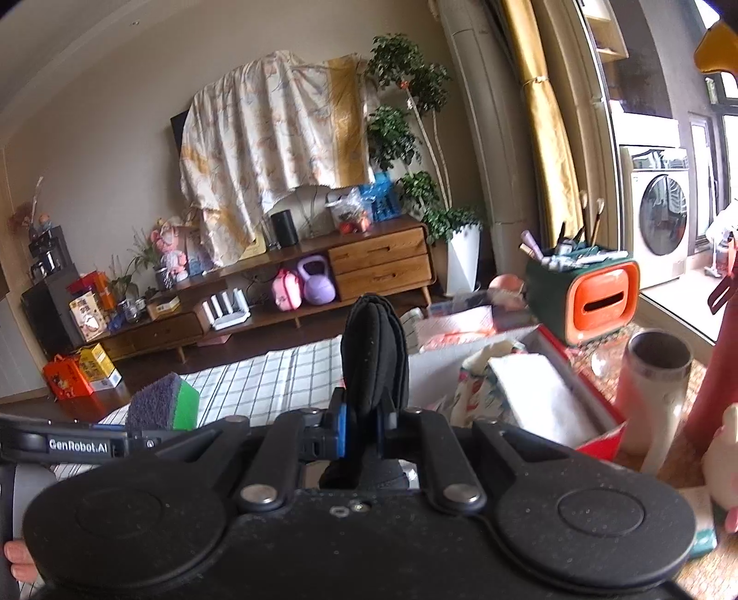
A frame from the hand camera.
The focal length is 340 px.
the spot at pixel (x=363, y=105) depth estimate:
5.3 ft
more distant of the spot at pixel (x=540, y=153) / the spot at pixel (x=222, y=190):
the spot at pixel (x=222, y=190)
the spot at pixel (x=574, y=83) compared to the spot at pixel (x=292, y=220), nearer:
the spot at pixel (x=574, y=83)
